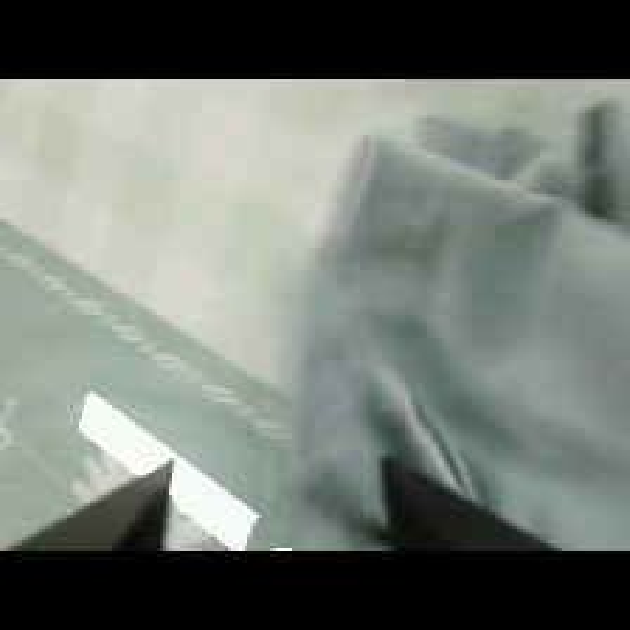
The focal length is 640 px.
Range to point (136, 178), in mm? 343 millimeters
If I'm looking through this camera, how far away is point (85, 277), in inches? 14.9 inches
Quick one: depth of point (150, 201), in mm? 339 millimeters
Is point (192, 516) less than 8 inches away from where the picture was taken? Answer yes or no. no
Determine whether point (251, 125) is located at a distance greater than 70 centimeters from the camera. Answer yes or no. no
